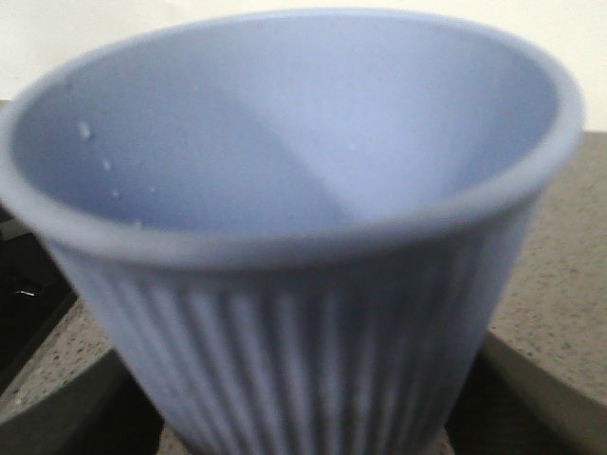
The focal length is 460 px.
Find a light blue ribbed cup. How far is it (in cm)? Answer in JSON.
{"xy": [283, 201], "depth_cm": 12.8}
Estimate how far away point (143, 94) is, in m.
0.100
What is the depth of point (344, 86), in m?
0.115
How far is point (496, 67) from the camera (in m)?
0.082
